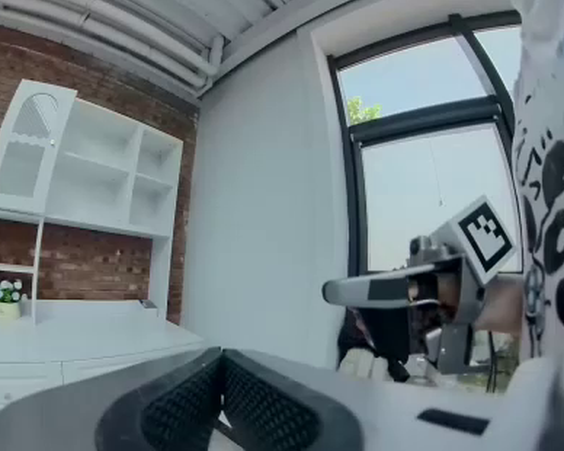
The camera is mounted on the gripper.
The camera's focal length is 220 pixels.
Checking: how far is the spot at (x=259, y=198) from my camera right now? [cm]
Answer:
132.9
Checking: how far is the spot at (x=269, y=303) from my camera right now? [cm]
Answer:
116.4
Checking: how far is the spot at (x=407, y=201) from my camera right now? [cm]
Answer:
118.9
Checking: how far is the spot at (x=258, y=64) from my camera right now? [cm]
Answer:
158.7
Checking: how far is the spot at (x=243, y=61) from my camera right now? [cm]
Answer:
168.9
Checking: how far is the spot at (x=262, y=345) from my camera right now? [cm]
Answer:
113.2
